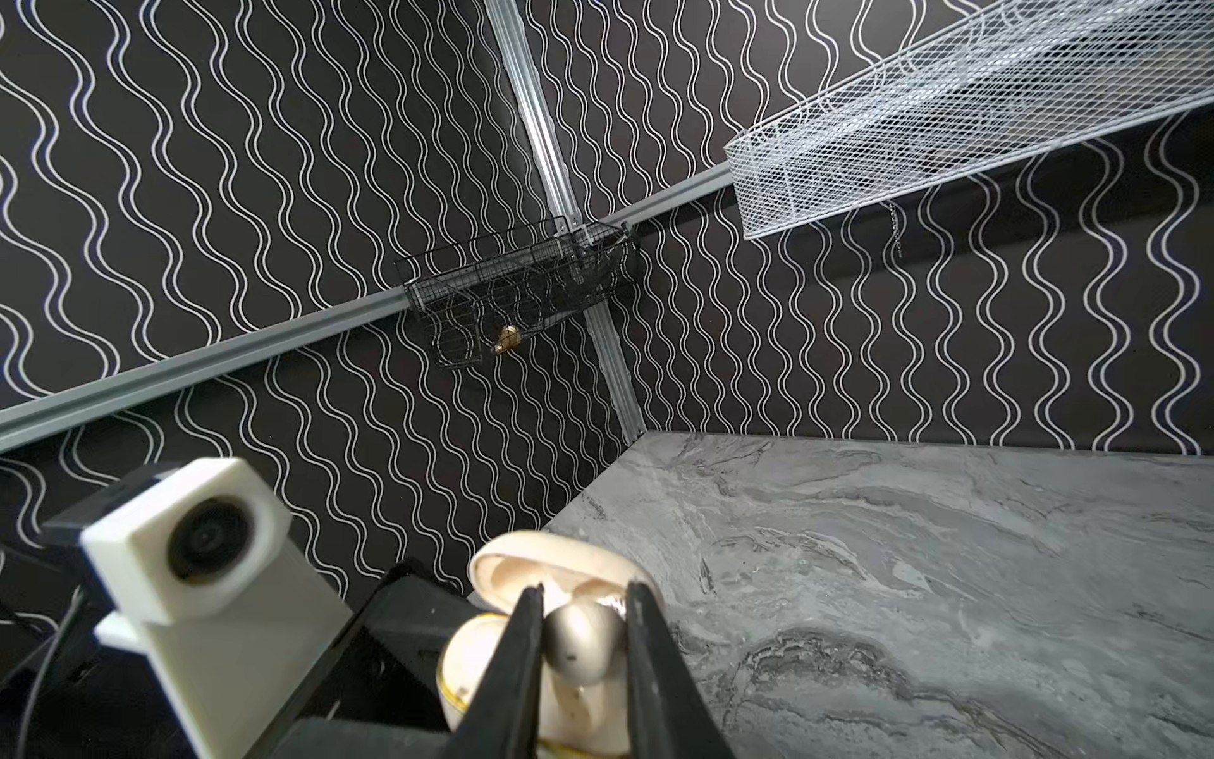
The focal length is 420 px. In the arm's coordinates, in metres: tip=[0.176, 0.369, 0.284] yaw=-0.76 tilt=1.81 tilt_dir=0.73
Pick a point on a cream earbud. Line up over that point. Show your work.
Cream earbud: pixel (582, 634)
Going straight down, the gripper lands at: (580, 610)
Gap right in the picture ≈ 0.001 m
Gap up in the picture ≈ -0.006 m
Picture right, in the arm's axes = (cos(yaw), sin(yaw)) = (cos(-0.76), sin(-0.76)) = (0.725, -0.689)
Picture up, in the arm's axes = (-sin(yaw), cos(yaw)) = (0.689, 0.725)
Move = gap right * picture right + gap up * picture up = 0.001 * (0.725, -0.689) + (-0.006) * (0.689, 0.725) = (-0.003, -0.005) m
New position = tip + move = (0.176, 0.369) + (-0.003, -0.005) = (0.173, 0.364) m
Length of the move = sqrt((-0.003)^2 + (-0.005)^2) = 0.006 m
Lined up before the move (within 0.02 m)? 0.006 < 0.02, so yes
